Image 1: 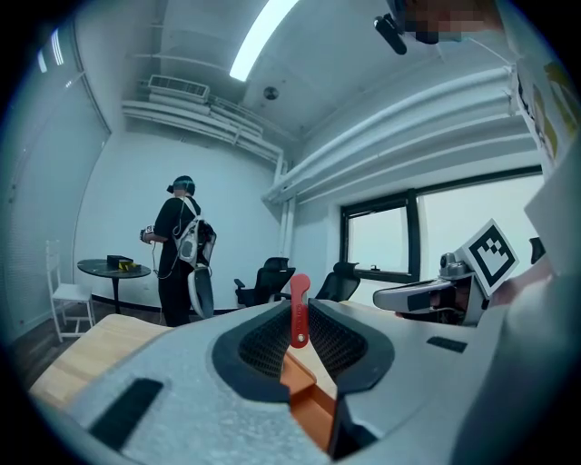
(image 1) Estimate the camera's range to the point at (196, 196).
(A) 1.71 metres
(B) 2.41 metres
(A) 1.71 metres
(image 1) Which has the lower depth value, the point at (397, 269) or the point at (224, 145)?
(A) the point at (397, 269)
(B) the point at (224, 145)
(A) the point at (397, 269)
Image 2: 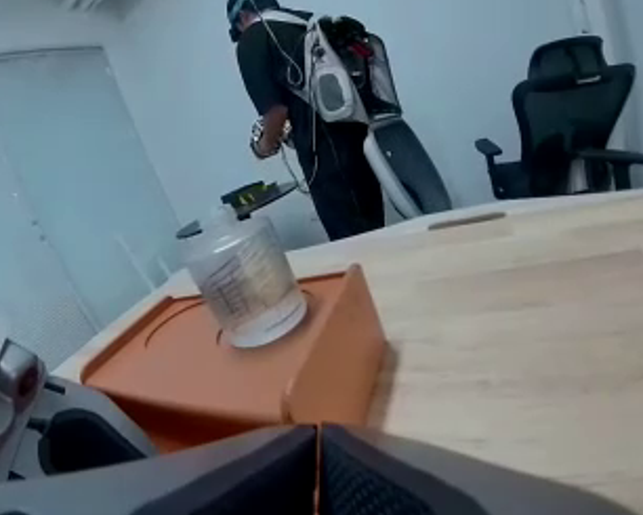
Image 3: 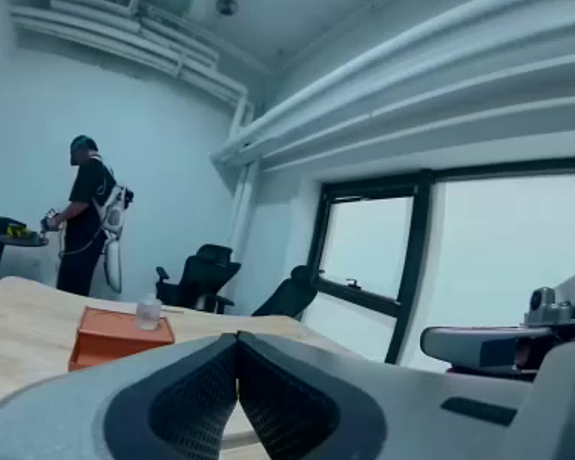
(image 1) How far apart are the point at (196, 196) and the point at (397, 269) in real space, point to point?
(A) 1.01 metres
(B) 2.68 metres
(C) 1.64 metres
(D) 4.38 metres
(B) 2.68 metres
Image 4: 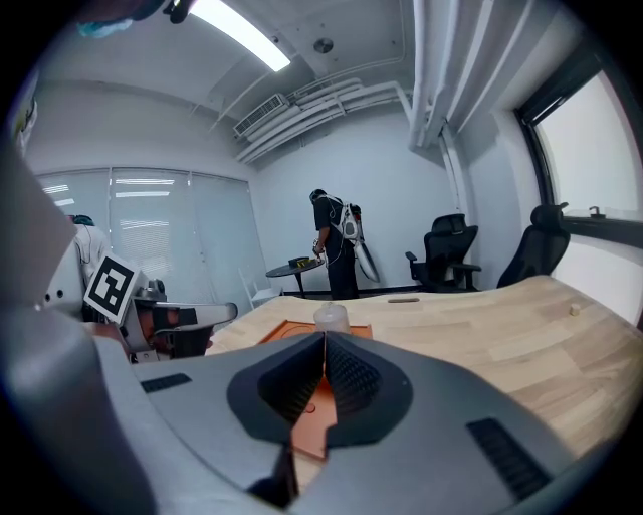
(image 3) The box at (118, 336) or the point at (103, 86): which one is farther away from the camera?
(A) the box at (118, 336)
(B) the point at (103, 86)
(B) the point at (103, 86)
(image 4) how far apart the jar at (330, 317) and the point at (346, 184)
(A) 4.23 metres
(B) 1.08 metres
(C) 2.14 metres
(C) 2.14 metres
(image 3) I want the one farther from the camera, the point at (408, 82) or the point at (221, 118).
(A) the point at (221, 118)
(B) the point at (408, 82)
(A) the point at (221, 118)
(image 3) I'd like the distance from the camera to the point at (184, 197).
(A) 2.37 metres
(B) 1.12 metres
(A) 2.37 metres
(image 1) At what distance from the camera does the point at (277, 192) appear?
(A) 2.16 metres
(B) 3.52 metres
(A) 2.16 metres
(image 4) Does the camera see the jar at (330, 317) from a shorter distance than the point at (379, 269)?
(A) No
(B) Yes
(B) Yes
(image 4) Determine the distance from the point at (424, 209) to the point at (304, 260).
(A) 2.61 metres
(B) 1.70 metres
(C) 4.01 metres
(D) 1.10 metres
(B) 1.70 metres
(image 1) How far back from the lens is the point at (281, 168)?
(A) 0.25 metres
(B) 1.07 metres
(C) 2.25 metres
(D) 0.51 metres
(C) 2.25 metres
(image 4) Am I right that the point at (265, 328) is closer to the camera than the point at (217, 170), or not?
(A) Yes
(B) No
(A) Yes
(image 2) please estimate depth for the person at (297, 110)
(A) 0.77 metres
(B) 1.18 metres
(B) 1.18 metres
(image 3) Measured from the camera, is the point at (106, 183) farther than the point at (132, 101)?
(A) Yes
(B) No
(B) No
